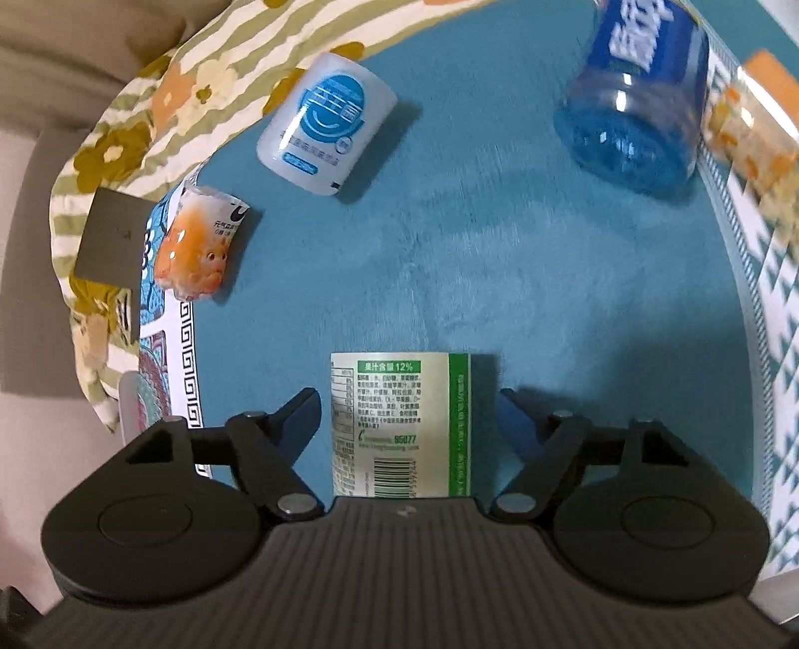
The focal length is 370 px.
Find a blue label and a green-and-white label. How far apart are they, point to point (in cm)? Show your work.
Blue label: pixel (331, 107), depth ≈ 16.8 cm
Green-and-white label: pixel (400, 411), depth ≈ 12.8 cm
Gap in the image plane ≈ 14.4 cm
Depth gap = 16.8 - 12.8 = 4.0 cm
Straight-line distance = √(gap in the image plane² + depth gap²) = √(14.4² + 4.0²) = 14.9 cm
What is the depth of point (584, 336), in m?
0.152
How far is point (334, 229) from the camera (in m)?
0.222
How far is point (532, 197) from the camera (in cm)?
16.8
